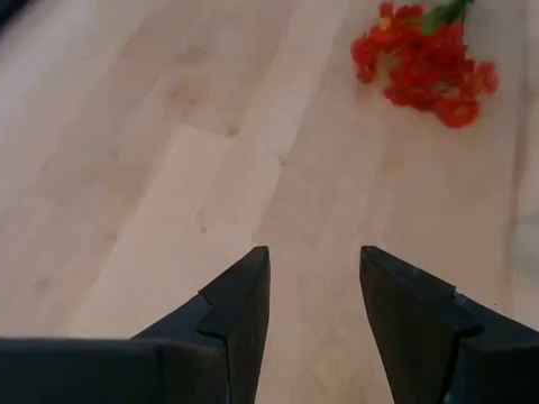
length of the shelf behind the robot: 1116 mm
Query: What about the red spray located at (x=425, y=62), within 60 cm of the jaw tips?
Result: Yes.
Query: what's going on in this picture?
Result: a dark two-fingered gripper is open above a pale wooden surface, with a bunch of red flowers lying near the top.
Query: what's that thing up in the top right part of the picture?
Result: it's a bunch of red flowers with some green at the stem.
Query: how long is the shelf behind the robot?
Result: 1116 mm
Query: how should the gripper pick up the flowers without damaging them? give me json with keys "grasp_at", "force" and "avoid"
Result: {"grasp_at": "the green stem", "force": "gentle", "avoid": "squeezing the petals"}
